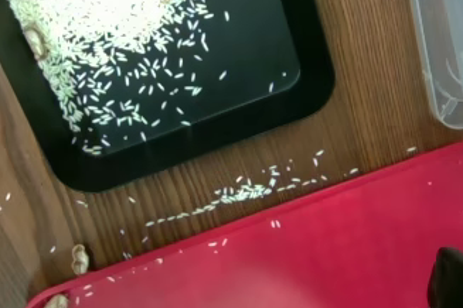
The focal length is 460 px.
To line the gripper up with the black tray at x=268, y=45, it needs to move 4.0 centimetres right.
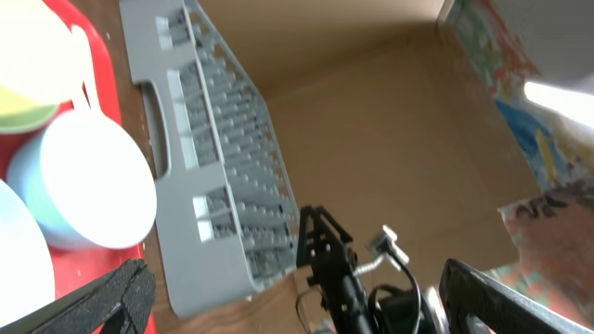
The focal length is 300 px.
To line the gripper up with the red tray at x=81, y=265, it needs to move 18.0 centimetres left.
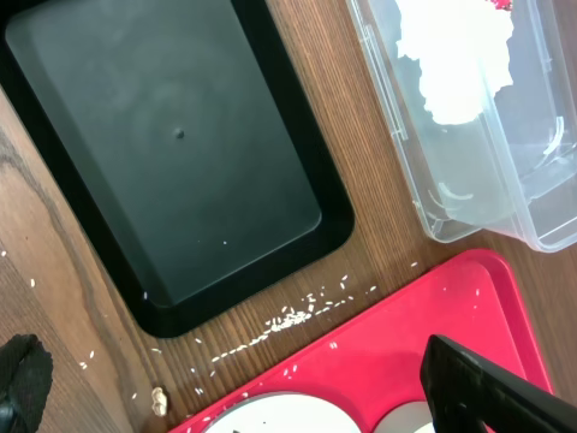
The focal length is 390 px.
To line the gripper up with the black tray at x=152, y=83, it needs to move 6.6 centimetres left.
